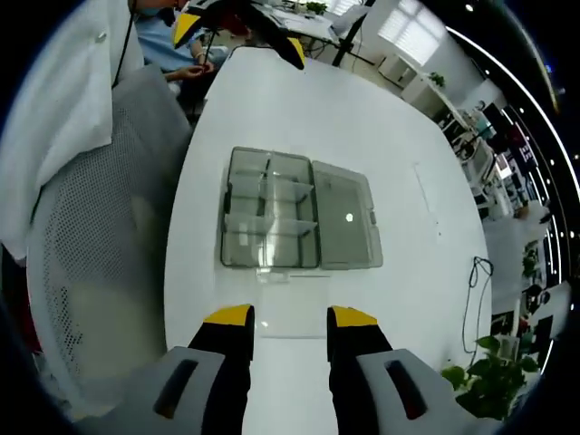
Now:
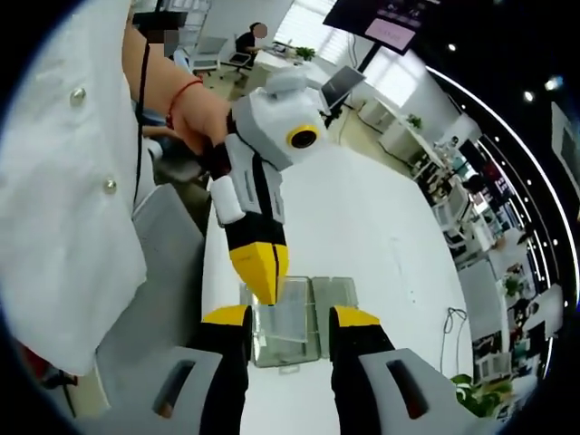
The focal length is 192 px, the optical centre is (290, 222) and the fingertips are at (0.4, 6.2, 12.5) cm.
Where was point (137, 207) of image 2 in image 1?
[120, 80]
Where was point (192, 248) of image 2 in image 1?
[177, 136]
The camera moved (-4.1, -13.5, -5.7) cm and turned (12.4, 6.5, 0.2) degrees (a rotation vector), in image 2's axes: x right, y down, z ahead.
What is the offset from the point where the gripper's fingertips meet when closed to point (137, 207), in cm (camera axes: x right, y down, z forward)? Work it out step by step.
Same point in image 1: (120, 80)
Lens distortion: too large to triangulate
Depth ≈ 18.3 cm
Right of the camera ≈ -19.1 cm
Down from the camera ≈ -1.9 cm
From the fingertips = (right, down, depth) - fingertips = (-19.1, -1.9, 18.3) - (0.4, 6.2, 12.5) = (-19.5, -8.1, 5.8) cm
Between the fingers? no
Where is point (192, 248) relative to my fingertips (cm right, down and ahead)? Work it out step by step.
Same point in image 1: (177, 136)
Lens distortion: too large to triangulate
Depth ≈ 31.4 cm
Right of the camera ≈ -17.7 cm
Down from the camera ≈ 4.8 cm
From the fingertips = (right, down, depth) - fingertips = (-17.7, 4.8, 31.4) - (0.4, 6.2, 12.5) = (-18.1, -1.4, 18.9) cm
Between the fingers? no
